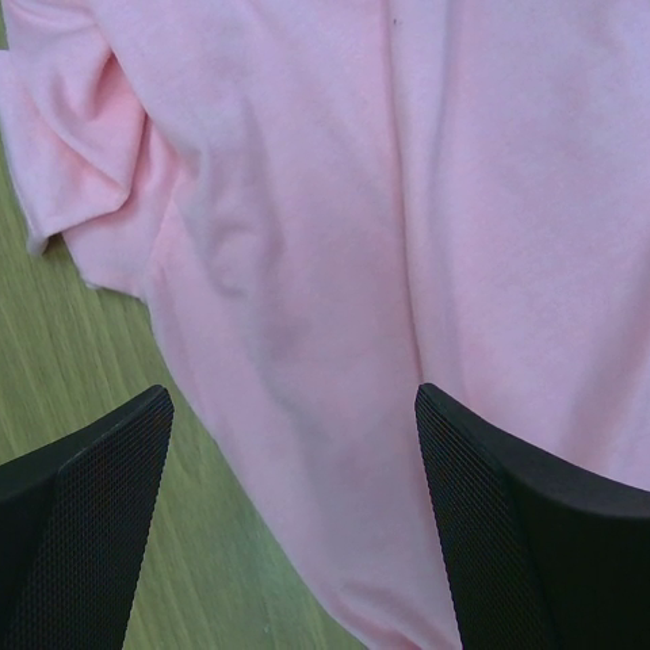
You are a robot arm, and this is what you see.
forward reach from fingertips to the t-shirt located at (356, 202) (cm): 10
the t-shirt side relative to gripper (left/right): right
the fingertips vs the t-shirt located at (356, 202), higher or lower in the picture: lower
